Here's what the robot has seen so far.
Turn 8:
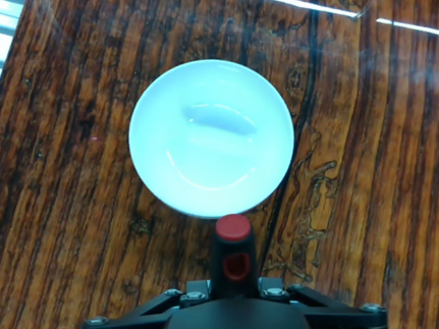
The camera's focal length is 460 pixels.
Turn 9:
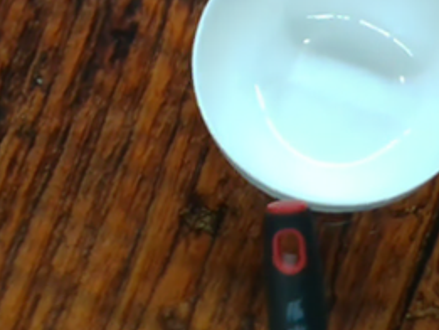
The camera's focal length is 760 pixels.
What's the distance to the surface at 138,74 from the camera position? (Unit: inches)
19.0 in
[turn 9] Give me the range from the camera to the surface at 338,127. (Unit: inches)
17.8 in
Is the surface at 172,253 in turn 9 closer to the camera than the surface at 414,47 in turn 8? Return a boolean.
true
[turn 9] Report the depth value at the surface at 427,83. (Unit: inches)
17.1 in
